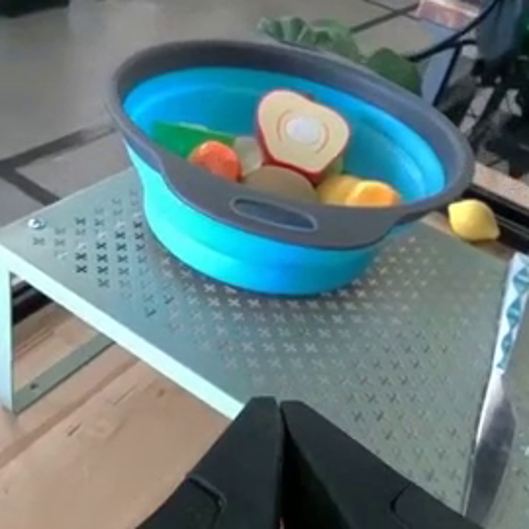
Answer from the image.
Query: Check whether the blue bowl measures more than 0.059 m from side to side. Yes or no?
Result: Yes
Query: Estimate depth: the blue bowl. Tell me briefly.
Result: Maybe 0.398 m.
